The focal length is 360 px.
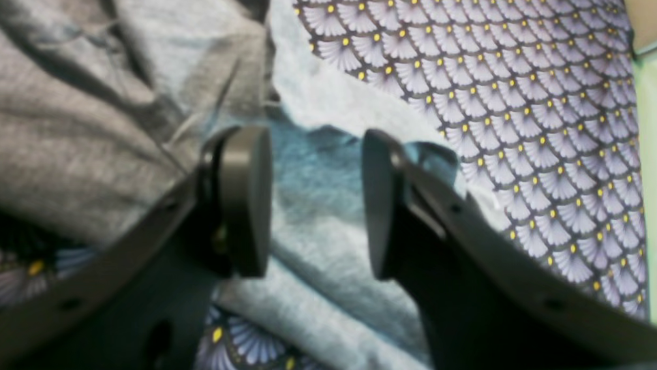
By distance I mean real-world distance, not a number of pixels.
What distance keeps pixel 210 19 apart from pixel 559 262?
29.3cm

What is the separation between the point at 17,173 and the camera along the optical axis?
0.129 metres

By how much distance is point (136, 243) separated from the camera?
7.0cm

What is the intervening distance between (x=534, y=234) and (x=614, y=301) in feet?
0.288

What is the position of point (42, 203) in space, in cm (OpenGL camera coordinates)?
(-10.9, -0.7, -13.1)

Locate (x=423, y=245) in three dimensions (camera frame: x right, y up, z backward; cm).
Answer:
(2.2, -1.4, -8.3)

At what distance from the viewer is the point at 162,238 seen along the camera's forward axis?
71 mm

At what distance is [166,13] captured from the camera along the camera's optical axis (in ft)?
0.501

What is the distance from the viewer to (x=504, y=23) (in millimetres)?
345

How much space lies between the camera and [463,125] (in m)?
0.282

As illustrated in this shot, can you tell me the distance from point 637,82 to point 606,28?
0.078 meters

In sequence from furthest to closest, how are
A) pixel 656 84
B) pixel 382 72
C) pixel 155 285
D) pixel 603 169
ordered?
pixel 656 84
pixel 603 169
pixel 382 72
pixel 155 285

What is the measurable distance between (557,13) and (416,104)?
0.254m

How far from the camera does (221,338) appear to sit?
0.163 metres

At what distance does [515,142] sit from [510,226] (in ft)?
0.245

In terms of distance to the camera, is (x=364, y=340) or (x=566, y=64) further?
(x=566, y=64)

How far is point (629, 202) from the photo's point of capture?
334 mm

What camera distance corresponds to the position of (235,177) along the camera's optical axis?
0.265ft

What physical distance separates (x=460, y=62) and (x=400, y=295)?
22.2 cm

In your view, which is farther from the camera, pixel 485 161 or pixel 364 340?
pixel 485 161

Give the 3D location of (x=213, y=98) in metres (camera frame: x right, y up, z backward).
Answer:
(-0.051, 0.038, -0.155)

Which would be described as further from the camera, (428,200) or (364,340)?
(364,340)

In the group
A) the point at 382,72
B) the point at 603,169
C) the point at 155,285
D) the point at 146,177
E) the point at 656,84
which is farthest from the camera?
the point at 656,84
